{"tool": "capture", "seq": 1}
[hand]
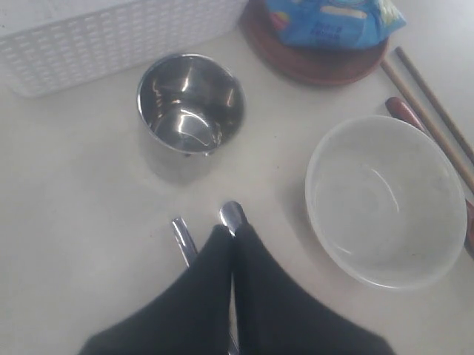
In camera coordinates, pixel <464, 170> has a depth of 34.9 centimeters.
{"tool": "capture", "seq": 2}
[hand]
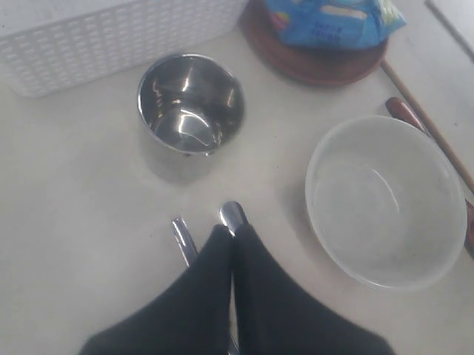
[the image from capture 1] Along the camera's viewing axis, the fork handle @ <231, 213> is 29.2 centimeters out.
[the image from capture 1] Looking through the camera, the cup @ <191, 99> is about 29.4 centimeters away.
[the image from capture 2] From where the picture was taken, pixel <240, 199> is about 29.9 centimeters away.
